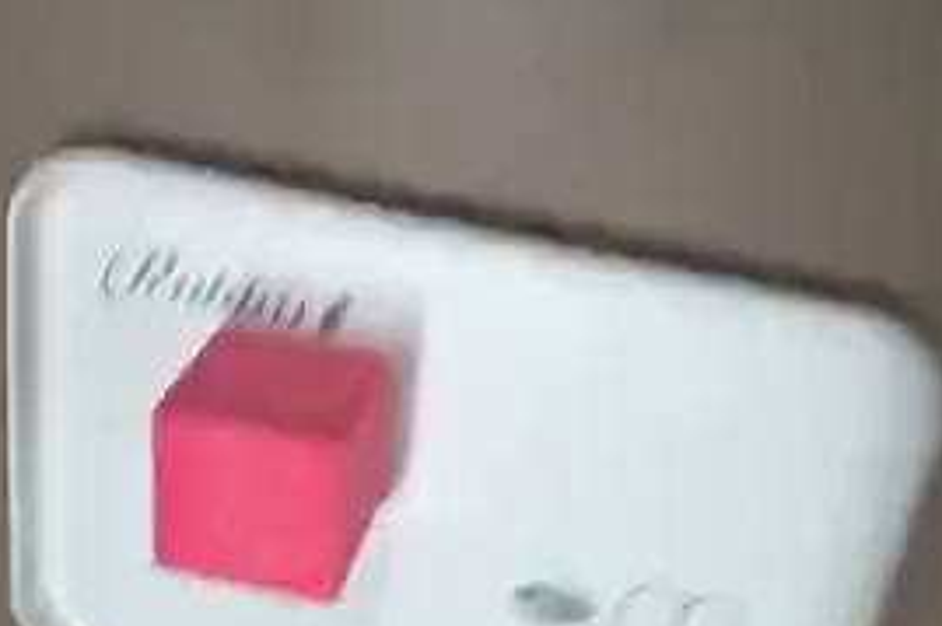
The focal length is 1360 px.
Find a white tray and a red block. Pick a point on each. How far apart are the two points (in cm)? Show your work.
White tray: at (635, 543), depth ≈ 46.6 cm
Red block: at (274, 428), depth ≈ 41.2 cm
Difference in the image plane ≈ 12.4 cm
Depth difference = 46.6 - 41.2 = 5.4 cm
Straight-line distance = sqrt(difference in the image plane^2 + depth difference^2) = sqrt(12.4^2 + 5.4^2) = 13.5 cm
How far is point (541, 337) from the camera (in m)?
0.441
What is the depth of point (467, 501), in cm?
47.2
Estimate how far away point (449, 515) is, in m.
0.476
